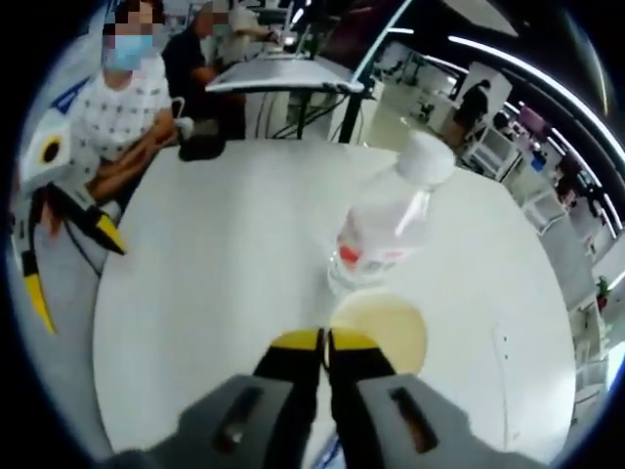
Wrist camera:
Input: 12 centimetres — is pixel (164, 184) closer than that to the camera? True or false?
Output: false
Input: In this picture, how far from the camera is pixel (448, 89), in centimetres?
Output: approx. 308.2 centimetres
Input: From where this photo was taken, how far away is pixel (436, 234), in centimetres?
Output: approx. 31.1 centimetres
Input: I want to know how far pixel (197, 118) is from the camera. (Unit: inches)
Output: approx. 38.5 inches
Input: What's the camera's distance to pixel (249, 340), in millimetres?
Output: approx. 173 millimetres
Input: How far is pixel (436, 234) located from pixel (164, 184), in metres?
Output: approx. 0.476 metres
